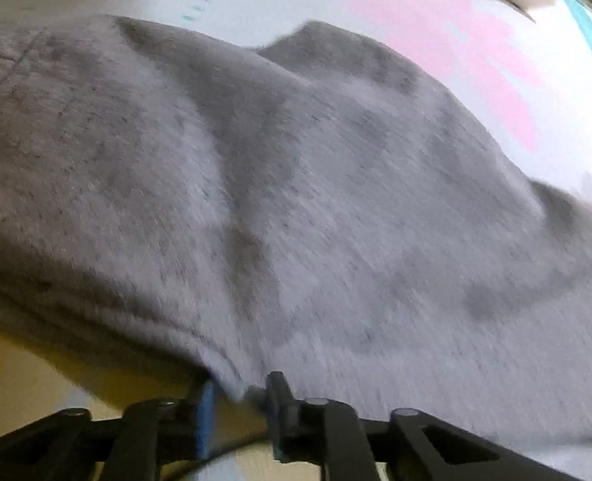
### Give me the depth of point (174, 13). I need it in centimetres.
26.3 cm.

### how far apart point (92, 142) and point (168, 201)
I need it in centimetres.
4.2 cm.

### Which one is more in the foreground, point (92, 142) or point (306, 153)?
Point (92, 142).

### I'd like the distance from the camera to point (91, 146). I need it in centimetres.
14.7 cm.

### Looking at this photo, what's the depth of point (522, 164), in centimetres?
27.9 cm.

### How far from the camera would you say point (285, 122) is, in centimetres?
17.5 cm.

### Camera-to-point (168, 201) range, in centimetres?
14.6 cm.

